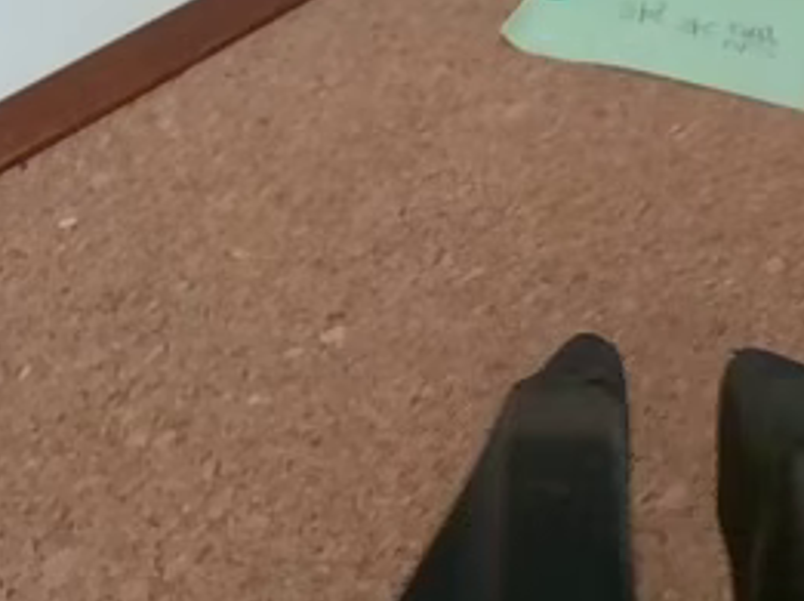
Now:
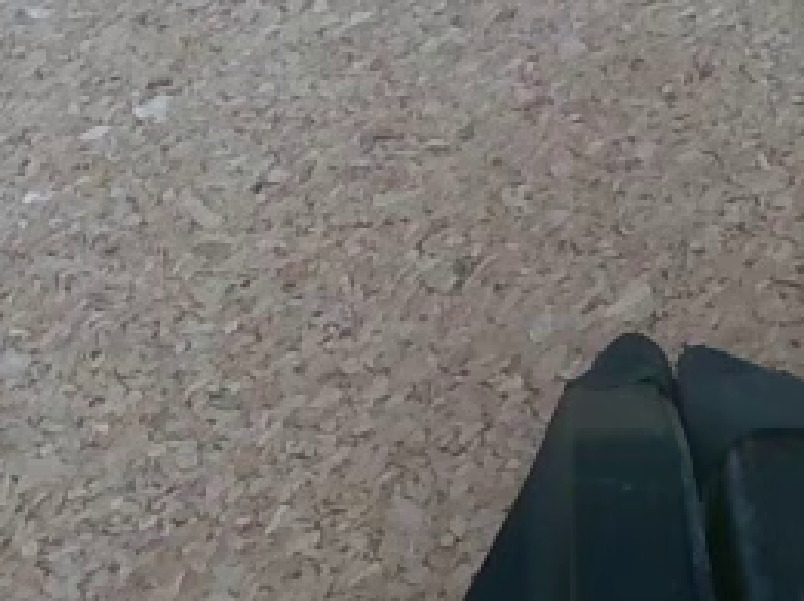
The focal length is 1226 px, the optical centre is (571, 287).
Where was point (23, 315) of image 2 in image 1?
[260, 486]
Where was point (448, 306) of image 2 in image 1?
hidden
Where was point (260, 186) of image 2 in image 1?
[415, 399]
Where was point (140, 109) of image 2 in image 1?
[324, 335]
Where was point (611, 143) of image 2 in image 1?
[657, 379]
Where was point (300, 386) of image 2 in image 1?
hidden
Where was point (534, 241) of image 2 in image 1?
hidden
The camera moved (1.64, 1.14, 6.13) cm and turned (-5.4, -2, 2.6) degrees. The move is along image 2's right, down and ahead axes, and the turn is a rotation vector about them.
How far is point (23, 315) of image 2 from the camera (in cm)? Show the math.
Same point in image 1: (260, 486)
Lens distortion: small
With the camera's turn undone = (260, 486) rotated by (5.4, 2, -2.6) degrees = (315, 380)
Shift in x = 315 - 23 = 292 px
Pixels from centre = 315 - 571 = -256 px
Depth = (focal length · move right - pixels from centre · move ahead) / shift = (1226 · 1.64 - (-256) · 6.13) / 292 = (2010.64 - (-1569.28)) / 292 = 3579.92 / 292 = 12.3 cm
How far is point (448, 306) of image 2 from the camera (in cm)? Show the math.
Same point in image 1: hidden, so can't triangulate
Depth by eye ≈ 12.0 cm
